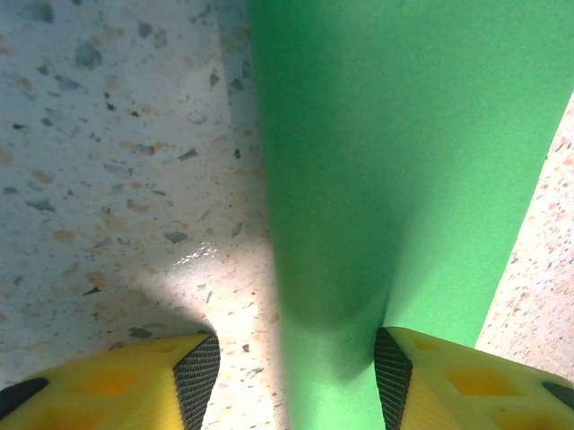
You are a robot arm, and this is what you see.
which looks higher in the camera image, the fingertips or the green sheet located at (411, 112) the green sheet located at (411, 112)
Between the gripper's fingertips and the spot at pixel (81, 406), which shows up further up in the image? the gripper's fingertips
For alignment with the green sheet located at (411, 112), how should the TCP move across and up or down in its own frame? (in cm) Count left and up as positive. -2.5, 5.9
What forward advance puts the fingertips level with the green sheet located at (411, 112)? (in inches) 0.3
